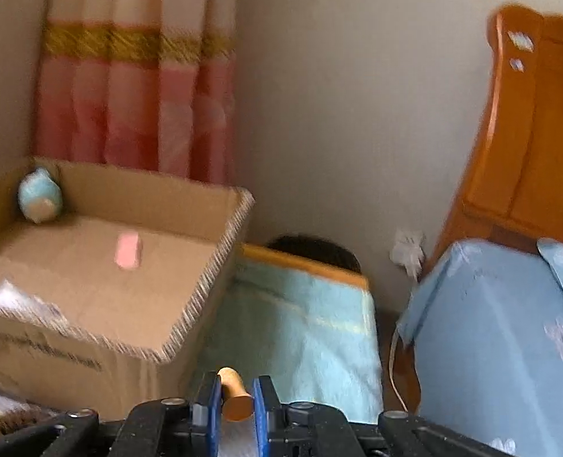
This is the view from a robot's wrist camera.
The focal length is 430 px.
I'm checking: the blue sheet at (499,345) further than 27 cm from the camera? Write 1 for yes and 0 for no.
1
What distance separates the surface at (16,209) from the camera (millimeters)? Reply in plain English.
Along the camera's viewing axis, the surface at (16,209) is 402 mm out.
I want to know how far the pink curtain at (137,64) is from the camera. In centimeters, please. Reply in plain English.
The z-distance from the camera to the pink curtain at (137,64) is 67.0 cm.
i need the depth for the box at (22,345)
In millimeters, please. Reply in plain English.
The distance from the camera to the box at (22,345) is 200 mm.
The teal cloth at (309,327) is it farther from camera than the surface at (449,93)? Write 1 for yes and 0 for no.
0
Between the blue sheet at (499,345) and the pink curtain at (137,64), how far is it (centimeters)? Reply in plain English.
The straight-line distance between the pink curtain at (137,64) and the blue sheet at (499,345) is 78.2 cm.
